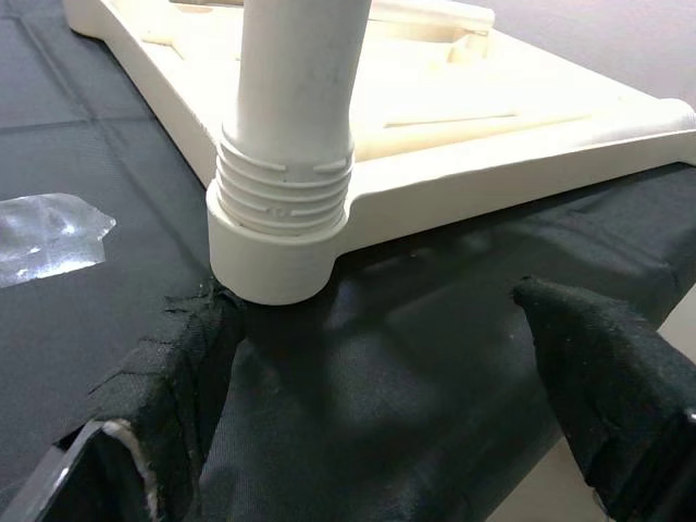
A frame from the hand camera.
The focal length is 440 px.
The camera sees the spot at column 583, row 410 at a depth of 79 mm.
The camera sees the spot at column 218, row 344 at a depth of 85 mm.
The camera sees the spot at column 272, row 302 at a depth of 182 mm.
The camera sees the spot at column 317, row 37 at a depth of 117 mm.
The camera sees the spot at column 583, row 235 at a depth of 286 mm.
